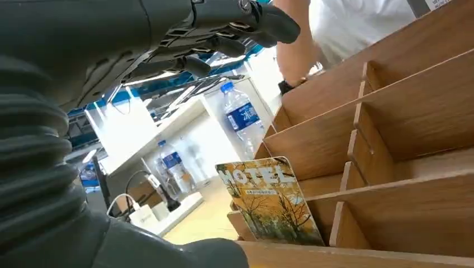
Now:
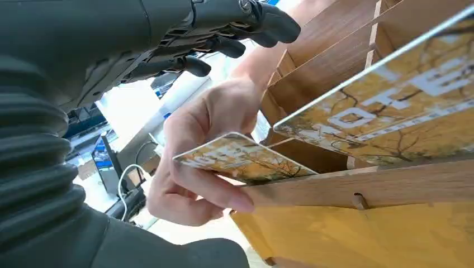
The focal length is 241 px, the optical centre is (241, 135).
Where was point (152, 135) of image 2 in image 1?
[145, 163]
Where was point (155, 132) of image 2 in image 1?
[148, 158]
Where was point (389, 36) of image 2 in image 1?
[372, 115]
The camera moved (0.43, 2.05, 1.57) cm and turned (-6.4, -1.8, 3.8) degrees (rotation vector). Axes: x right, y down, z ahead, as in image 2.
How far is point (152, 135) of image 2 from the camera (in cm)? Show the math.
In image 1: (145, 163)
Lens distortion: small
With the camera's turn undone = (145, 163) rotated by (6.4, 1.8, -3.8) degrees = (156, 142)
Shift in y = 142 - 135 = 7 px, too small to triangulate
Estimated depth ~ 101.4 cm
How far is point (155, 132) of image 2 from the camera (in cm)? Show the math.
In image 1: (148, 158)
Lens distortion: small
With the camera's turn undone = (148, 158) rotated by (6.4, 1.8, -3.8) degrees = (158, 137)
Shift in y = 137 - 132 = 5 px, too small to triangulate
Estimated depth ~ 98.7 cm
